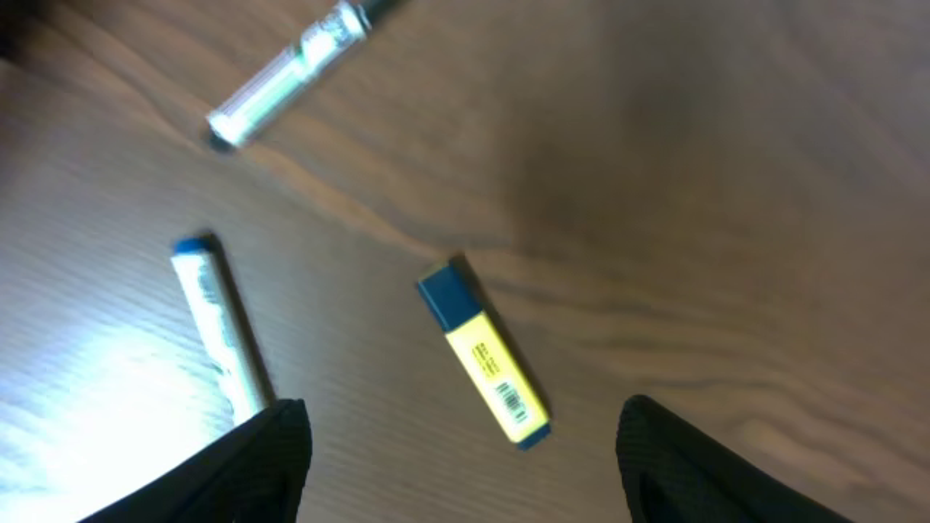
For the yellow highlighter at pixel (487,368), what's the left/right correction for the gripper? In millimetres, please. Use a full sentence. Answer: The lateral move that lines the hand up with the yellow highlighter at pixel (487,368) is 14 millimetres right.
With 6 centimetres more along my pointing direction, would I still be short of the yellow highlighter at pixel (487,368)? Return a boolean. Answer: true
